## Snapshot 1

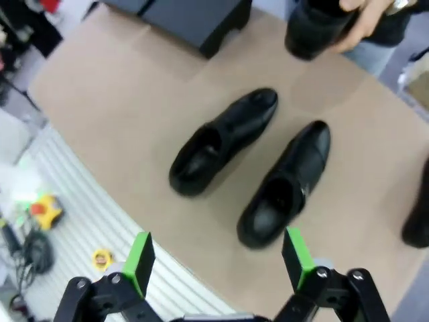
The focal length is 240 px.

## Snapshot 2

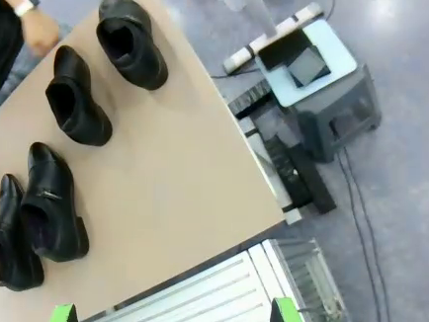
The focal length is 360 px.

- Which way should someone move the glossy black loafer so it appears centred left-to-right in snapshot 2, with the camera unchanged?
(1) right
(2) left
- 1
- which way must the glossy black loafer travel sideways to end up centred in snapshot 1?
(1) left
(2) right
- 1
